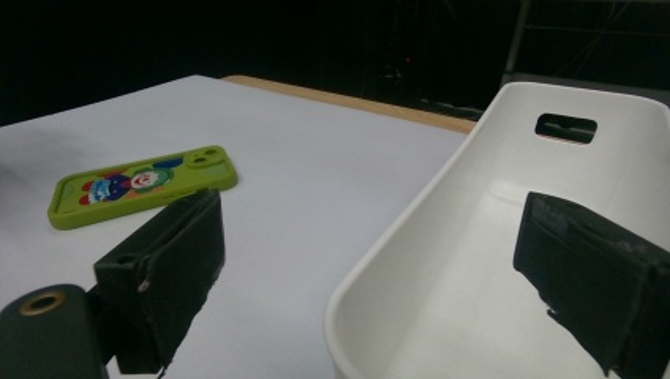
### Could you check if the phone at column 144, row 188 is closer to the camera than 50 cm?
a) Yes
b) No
a) Yes

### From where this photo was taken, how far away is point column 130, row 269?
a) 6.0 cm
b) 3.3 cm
a) 6.0 cm

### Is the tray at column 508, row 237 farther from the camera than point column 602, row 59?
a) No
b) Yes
a) No

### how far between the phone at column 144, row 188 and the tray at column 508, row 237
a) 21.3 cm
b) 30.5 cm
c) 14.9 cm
b) 30.5 cm

